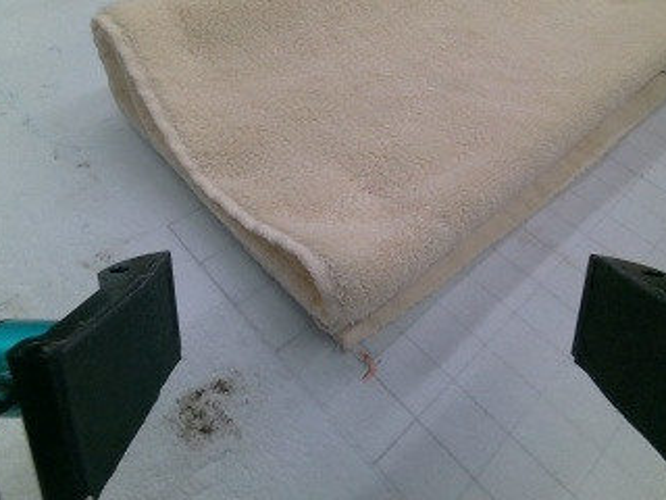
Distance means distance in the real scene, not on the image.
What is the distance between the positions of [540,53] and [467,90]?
0.165 feet

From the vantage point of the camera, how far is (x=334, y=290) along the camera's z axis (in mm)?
135

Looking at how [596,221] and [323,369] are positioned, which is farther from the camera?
[596,221]

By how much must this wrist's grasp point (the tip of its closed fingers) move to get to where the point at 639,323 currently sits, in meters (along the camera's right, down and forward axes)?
(0.045, 0.007, -0.032)

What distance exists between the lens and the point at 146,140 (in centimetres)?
21.0

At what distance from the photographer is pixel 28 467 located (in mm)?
125

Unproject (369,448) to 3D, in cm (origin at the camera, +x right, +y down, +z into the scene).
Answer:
(1.1, 6.1, 13.7)

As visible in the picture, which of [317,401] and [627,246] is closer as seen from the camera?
[317,401]

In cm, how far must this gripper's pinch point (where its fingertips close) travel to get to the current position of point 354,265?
2.5

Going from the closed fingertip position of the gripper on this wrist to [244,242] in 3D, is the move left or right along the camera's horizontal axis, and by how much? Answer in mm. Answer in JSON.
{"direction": "left", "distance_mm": 42}

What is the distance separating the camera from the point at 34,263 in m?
0.166

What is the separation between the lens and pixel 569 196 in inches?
8.42

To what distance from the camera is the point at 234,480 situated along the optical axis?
0.422 ft

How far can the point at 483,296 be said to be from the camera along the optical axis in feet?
0.573

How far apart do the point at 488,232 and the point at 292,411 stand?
11.1 cm

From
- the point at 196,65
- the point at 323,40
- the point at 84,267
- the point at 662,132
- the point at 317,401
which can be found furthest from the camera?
the point at 662,132

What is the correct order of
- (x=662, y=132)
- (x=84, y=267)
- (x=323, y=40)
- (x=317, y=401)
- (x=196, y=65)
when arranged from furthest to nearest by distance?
1. (x=662, y=132)
2. (x=323, y=40)
3. (x=196, y=65)
4. (x=84, y=267)
5. (x=317, y=401)

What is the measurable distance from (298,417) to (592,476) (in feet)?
0.302

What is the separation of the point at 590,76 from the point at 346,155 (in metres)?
0.129

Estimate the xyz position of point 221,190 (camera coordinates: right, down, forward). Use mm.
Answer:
(-42, -22, 170)

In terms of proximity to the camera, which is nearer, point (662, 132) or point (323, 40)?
point (323, 40)

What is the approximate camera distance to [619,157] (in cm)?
23.7

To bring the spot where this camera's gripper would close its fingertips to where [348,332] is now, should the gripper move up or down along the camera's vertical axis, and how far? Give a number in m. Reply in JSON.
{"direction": "down", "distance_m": 0.022}

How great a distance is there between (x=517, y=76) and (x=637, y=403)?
0.576 feet

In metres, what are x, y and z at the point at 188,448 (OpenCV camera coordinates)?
(-0.043, 0.059, 0.133)

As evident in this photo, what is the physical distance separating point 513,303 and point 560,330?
19 millimetres

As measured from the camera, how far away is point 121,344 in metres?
0.073
